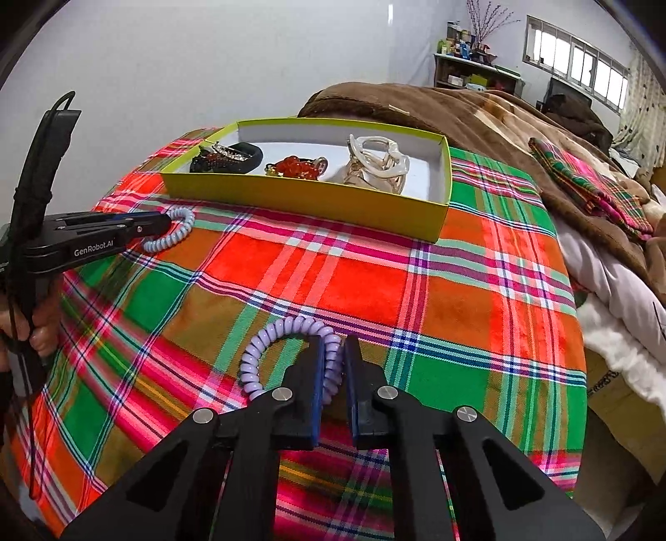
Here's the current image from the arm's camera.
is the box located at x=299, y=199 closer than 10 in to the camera Yes
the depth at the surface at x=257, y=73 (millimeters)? About 752 mm.
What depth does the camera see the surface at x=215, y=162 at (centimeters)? Its depth is about 22.3 cm.
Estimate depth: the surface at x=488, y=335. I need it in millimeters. Maybe 123 mm.
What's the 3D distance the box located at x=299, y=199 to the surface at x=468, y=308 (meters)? I get 0.137 m.
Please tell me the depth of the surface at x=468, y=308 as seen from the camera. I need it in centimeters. The surface at x=468, y=308 sits about 13.5 cm away.
